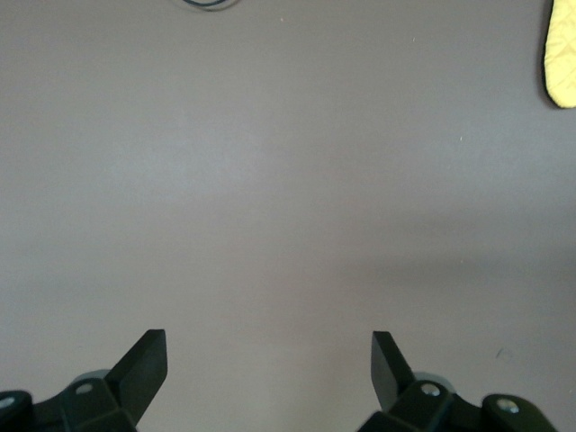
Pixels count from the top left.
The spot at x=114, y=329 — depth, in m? 0.649 m
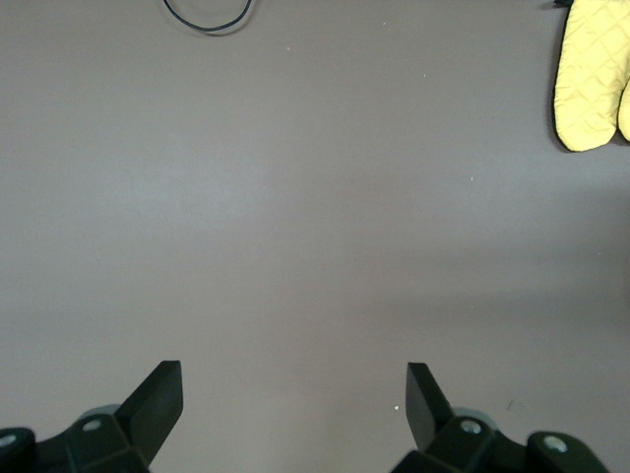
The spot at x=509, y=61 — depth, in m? 0.600 m
